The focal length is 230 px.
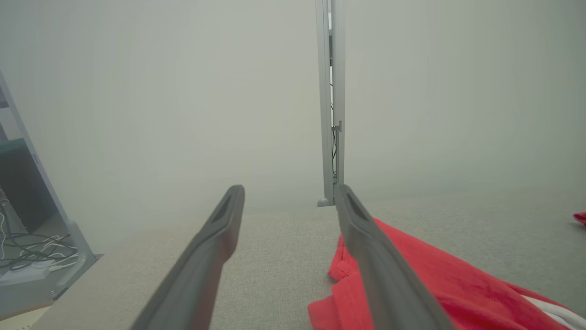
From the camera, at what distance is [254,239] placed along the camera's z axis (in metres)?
0.407

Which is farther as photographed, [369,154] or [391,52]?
[369,154]

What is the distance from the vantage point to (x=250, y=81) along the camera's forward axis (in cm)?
65.6

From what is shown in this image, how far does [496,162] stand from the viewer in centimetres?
75.2

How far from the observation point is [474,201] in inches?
18.42

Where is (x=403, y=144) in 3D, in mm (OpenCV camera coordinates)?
(358, -53, 735)

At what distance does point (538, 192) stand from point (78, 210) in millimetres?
1381

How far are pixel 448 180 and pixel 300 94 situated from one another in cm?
59.1

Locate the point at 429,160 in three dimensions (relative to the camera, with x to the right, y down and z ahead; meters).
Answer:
(0.454, -0.002, 0.753)

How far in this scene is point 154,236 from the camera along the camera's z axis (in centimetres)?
46.6

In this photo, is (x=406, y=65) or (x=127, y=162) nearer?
(x=406, y=65)

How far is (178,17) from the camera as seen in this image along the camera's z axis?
23.35 inches

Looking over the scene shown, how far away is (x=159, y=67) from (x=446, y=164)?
952 mm

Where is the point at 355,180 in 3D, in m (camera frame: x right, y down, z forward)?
(0.212, 0.069, 0.781)

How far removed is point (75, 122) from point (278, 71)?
2.167 ft

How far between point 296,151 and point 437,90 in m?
0.466

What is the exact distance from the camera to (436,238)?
0.357m

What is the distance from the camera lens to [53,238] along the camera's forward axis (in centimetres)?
106.6

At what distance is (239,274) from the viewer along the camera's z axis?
0.326 metres

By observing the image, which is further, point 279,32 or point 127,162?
point 127,162
